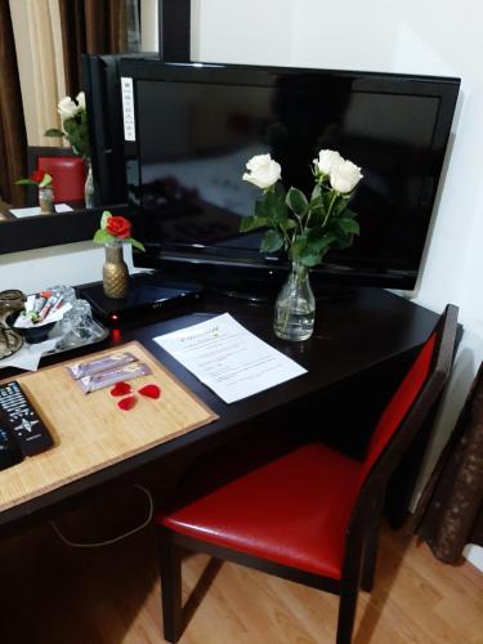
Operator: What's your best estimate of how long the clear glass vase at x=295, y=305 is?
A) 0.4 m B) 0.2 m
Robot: B)
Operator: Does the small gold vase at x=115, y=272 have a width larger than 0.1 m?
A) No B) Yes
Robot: A)
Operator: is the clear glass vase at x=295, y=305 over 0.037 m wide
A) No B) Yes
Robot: B)
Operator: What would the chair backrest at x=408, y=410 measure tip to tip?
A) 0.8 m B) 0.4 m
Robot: B)
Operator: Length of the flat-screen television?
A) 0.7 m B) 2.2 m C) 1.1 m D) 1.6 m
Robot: A)
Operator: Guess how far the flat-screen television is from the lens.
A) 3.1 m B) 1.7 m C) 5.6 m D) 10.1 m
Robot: B)
